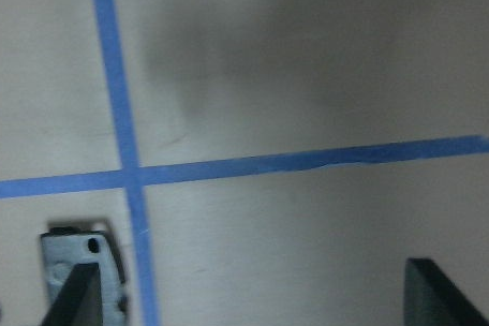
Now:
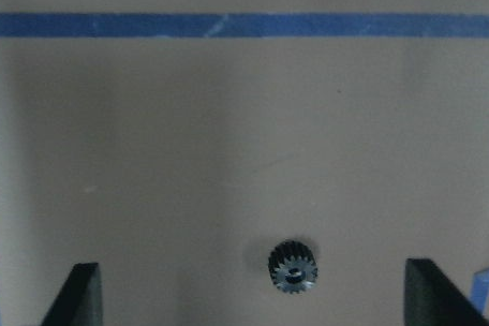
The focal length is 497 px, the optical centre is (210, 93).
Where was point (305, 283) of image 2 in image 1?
out of view
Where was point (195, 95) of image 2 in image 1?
out of view
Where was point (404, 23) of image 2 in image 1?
out of view
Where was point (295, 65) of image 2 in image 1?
out of view
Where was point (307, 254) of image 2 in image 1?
out of view
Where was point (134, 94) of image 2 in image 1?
out of view
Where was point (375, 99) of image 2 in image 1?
out of view
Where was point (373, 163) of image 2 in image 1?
out of view
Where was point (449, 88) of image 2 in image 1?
out of view
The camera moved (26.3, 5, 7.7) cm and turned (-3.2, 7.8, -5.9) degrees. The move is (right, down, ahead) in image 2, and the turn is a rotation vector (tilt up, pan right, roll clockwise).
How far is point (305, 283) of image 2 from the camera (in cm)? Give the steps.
Match in image 1: out of view, so can't triangulate
Depth ≈ 22.7 cm
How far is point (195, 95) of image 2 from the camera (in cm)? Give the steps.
Match in image 1: out of view, so can't triangulate
Depth ≈ 20.8 cm
